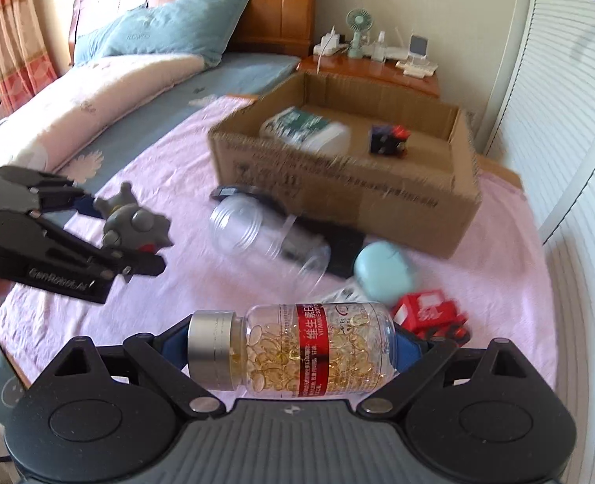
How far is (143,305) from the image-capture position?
0.731ft

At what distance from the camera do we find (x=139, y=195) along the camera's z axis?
0.316 meters

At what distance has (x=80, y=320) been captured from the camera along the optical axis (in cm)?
20.6

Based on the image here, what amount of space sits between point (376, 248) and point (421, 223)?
4.6 cm

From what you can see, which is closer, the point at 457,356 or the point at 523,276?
the point at 457,356

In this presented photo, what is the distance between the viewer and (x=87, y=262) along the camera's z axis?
121mm

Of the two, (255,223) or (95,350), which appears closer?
(95,350)

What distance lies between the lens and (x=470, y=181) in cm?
23.7

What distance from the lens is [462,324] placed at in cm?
18.6

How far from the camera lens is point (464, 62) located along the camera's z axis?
0.909 m

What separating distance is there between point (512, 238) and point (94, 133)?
0.857 metres

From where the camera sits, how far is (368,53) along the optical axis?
93.9 centimetres

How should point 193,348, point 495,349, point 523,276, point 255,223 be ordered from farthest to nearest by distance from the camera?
point 523,276, point 255,223, point 193,348, point 495,349

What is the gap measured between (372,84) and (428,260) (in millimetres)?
283

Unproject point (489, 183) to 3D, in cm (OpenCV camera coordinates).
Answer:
(27.6, -8.7, 34.9)

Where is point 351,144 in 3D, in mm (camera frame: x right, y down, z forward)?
(70, -127, 361)

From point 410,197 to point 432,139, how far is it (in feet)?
0.771

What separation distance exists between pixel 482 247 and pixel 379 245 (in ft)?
0.440

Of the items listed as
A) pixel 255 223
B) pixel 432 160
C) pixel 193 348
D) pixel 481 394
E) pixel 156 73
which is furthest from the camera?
pixel 156 73

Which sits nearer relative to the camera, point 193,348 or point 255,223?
point 193,348

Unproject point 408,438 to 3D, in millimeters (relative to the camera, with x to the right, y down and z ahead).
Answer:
(22, 38, 44)

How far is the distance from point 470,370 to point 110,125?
2.777ft

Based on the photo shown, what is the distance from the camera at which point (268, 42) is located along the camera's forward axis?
968mm
